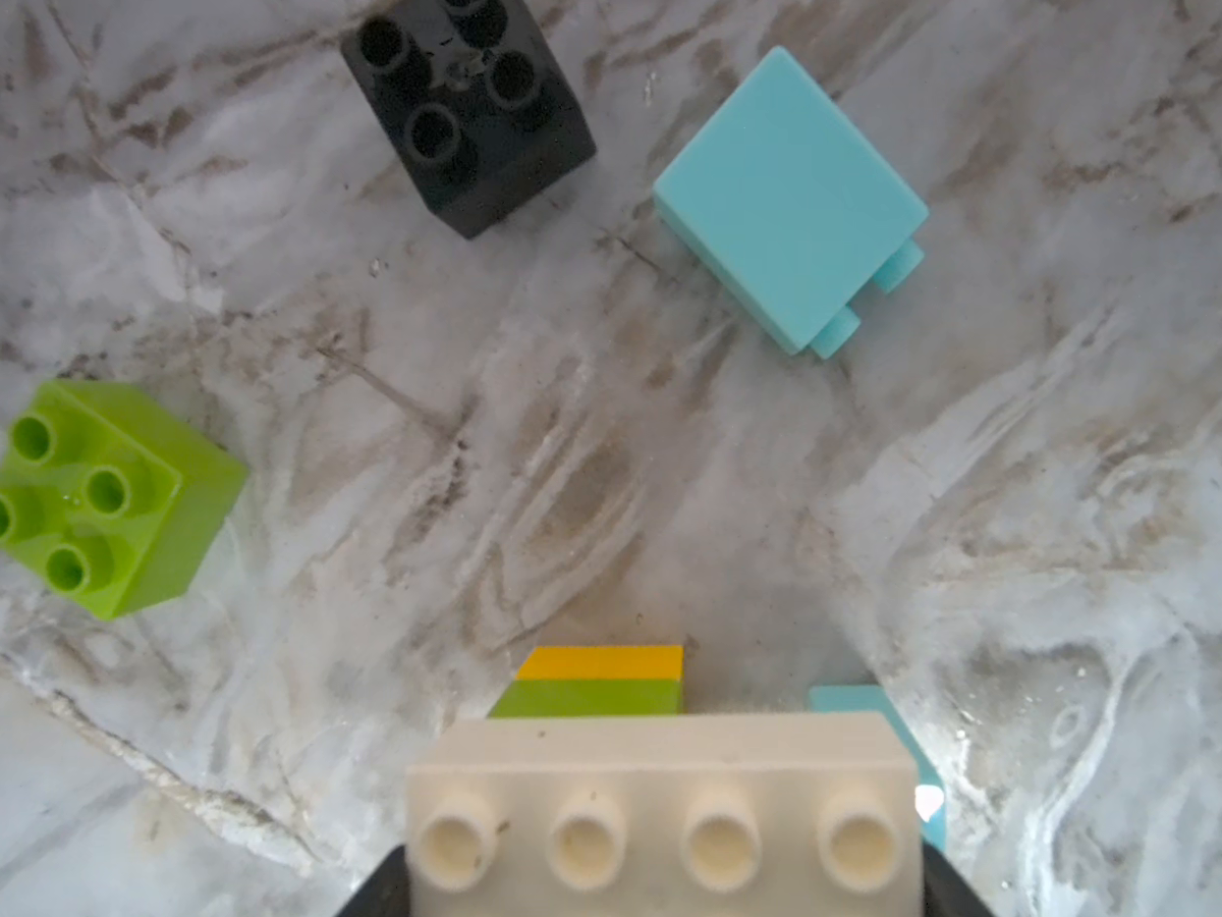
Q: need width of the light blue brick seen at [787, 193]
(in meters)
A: 0.039m
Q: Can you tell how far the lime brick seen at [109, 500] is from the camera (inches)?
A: 5.0in
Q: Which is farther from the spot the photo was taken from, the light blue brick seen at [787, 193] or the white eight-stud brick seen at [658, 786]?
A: the light blue brick
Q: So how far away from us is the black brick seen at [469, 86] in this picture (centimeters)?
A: 11.9cm
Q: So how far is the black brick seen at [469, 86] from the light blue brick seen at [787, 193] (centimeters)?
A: 5.8cm
